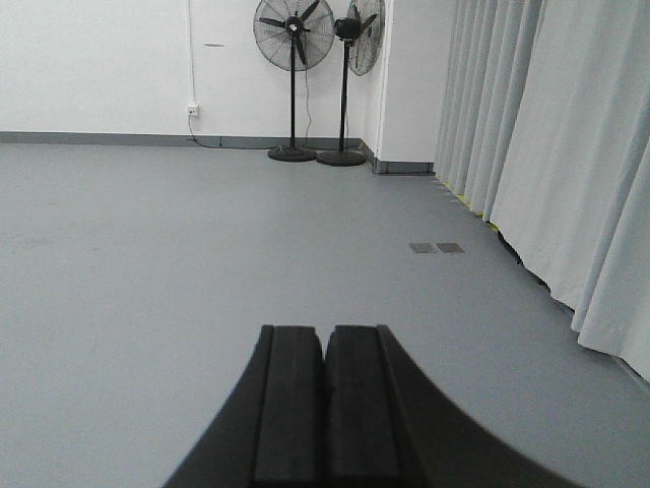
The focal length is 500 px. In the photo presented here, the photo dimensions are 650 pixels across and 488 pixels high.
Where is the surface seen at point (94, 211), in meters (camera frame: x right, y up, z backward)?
(-1.259, 0.085, -2.775)

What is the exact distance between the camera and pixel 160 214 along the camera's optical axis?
9.115 ft

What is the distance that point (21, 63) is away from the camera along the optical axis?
12.858ft

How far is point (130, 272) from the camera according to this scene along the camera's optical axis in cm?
212.7

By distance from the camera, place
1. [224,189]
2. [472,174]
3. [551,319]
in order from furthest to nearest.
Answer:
1. [224,189]
2. [472,174]
3. [551,319]

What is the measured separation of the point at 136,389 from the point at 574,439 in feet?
4.000

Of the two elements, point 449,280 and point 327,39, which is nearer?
point 449,280

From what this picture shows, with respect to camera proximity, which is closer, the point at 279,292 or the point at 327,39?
the point at 279,292

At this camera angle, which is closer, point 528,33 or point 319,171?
point 528,33

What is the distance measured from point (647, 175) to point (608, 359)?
624 millimetres

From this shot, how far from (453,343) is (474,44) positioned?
190.2cm

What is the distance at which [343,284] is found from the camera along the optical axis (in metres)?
2.103

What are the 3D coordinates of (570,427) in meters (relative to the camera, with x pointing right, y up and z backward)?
(0.676, -0.551, -1.394)

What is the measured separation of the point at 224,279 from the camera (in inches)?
83.15

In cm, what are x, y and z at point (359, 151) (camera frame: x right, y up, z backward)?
(29.2, 63.7, -424.1)

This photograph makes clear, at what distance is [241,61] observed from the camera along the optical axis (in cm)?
404.9

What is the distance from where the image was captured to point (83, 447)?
1.263 meters

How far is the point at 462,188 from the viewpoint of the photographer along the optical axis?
3.096m

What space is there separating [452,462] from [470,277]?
7.261ft

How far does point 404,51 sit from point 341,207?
3.959ft

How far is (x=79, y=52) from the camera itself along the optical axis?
3.929 meters

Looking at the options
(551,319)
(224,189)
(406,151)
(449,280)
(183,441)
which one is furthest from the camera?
(406,151)

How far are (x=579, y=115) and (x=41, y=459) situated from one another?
2.025 m
